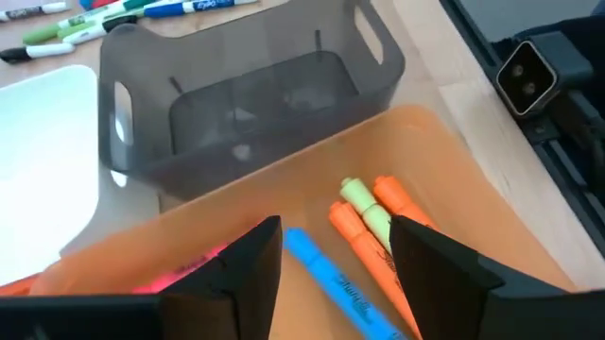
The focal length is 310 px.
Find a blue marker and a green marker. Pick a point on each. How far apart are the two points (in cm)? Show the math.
Blue marker: at (366, 316), depth ≈ 18.6 cm
Green marker: at (355, 193), depth ≈ 22.0 cm
Difference in the image plane ≈ 7.3 cm
Depth difference = 22.0 - 18.6 = 3.4 cm
Distance = sqrt(difference in the image plane^2 + depth difference^2) = sqrt(7.3^2 + 3.4^2) = 8.1 cm
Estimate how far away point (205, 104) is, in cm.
29.2
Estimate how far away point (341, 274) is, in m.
0.201
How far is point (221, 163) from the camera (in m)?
0.197
